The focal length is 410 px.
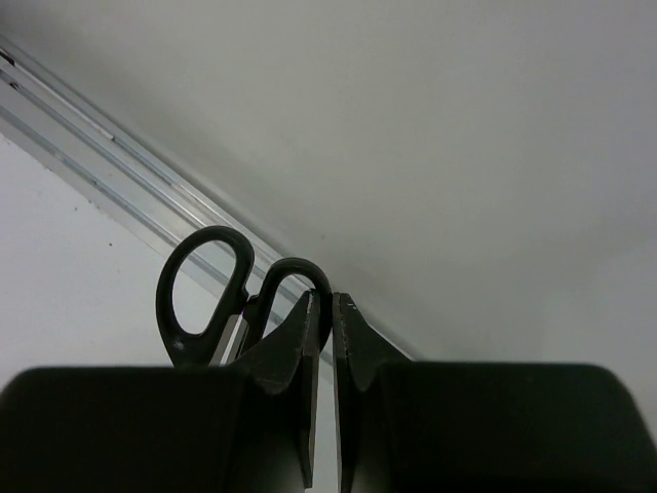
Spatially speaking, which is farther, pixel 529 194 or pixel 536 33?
pixel 529 194

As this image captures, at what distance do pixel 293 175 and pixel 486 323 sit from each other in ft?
0.80

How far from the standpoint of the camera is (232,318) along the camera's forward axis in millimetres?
152

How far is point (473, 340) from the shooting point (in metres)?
0.43

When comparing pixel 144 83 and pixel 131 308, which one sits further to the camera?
pixel 144 83

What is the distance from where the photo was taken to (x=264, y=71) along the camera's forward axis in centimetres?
31.8

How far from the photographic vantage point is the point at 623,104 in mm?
238

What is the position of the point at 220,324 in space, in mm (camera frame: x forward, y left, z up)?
(151, 39, -30)

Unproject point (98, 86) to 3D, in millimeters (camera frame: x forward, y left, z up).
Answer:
(401, 228, 158)

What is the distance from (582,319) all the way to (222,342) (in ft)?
1.12

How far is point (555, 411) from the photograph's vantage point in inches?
1.22

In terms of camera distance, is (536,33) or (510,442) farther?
(536,33)

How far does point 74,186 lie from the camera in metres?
0.34

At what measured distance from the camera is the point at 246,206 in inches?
16.95

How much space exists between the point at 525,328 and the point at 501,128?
211 mm

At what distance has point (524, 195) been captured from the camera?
301mm

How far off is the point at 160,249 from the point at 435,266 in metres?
0.25

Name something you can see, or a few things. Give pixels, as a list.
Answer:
- black-handled scissors (210,234)
